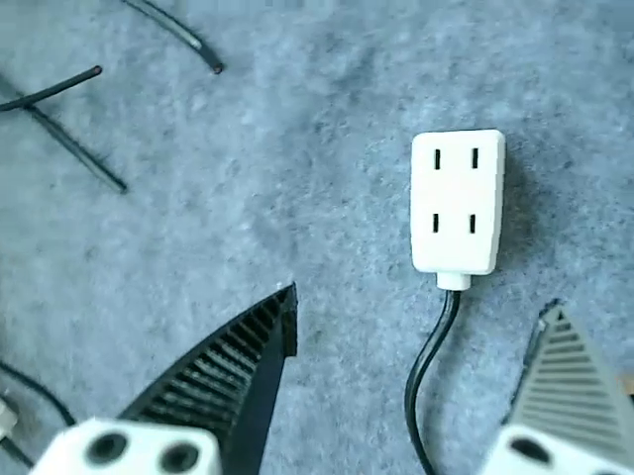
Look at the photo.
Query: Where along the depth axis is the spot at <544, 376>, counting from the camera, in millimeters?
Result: About 91 mm
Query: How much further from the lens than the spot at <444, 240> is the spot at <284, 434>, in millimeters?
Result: About 62 mm
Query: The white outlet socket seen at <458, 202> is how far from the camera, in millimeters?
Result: About 140 mm
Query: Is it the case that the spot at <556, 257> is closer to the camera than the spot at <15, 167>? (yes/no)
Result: Yes
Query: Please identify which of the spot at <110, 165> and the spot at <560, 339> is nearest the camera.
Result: The spot at <560, 339>
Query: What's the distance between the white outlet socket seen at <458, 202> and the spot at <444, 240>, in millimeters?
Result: About 13 mm
